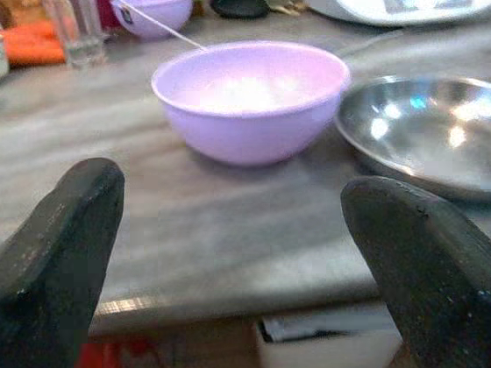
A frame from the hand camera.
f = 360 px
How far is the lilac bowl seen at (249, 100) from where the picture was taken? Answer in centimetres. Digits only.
30.5
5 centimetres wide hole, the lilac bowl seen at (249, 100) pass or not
No
